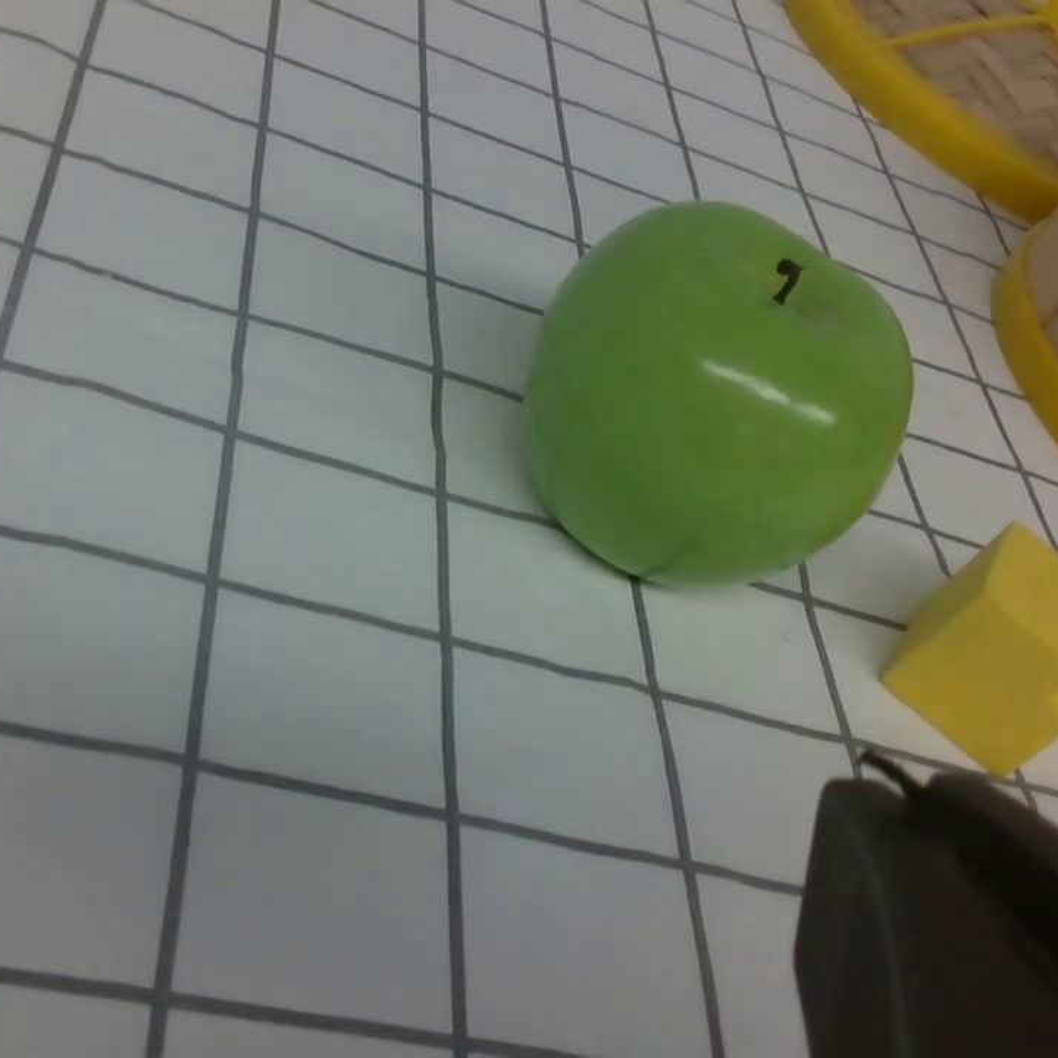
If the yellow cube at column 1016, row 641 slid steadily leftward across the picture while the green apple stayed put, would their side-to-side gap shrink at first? yes
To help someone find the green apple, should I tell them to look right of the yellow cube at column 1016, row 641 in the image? no
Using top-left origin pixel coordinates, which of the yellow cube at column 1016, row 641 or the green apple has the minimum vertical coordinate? the green apple
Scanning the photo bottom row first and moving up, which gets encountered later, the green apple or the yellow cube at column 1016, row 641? the green apple
